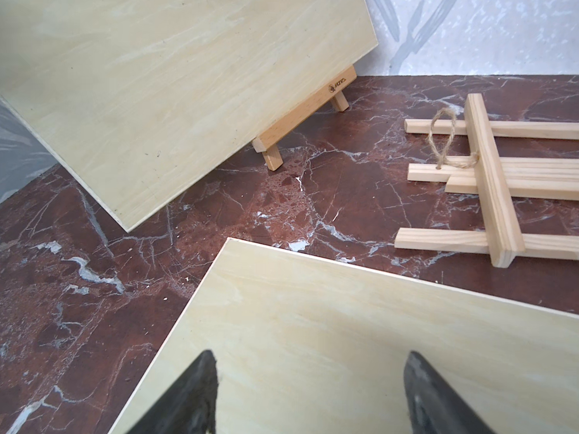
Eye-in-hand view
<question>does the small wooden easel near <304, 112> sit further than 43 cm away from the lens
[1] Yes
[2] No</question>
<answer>[2]</answer>
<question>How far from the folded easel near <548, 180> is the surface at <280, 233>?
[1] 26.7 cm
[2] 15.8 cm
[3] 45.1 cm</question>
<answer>[1]</answer>
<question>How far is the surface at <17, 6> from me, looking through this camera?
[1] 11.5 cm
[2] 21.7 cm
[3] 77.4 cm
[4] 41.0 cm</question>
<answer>[2]</answer>
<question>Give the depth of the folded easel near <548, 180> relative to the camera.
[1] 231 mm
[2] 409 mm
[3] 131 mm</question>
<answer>[1]</answer>
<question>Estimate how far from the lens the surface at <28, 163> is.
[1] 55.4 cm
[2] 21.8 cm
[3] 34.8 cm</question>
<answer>[1]</answer>
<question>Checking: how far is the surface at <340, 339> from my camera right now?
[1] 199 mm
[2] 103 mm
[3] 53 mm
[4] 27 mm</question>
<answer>[1]</answer>
